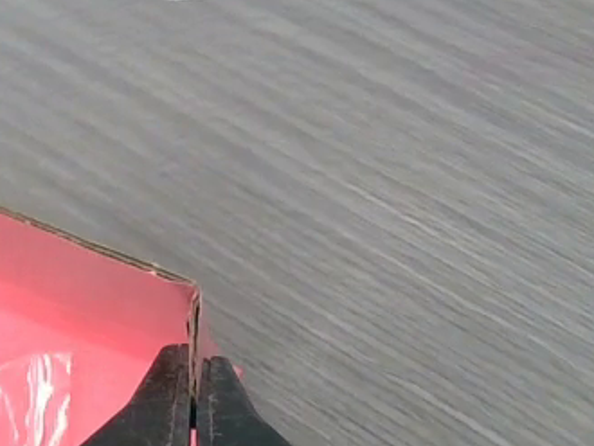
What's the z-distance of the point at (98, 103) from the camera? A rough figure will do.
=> 28cm.
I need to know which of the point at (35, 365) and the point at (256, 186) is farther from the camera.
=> The point at (256, 186).
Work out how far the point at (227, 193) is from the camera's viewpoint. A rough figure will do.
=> 26cm.
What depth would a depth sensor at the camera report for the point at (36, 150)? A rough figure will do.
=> 27cm.
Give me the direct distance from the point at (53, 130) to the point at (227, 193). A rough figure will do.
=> 8cm.
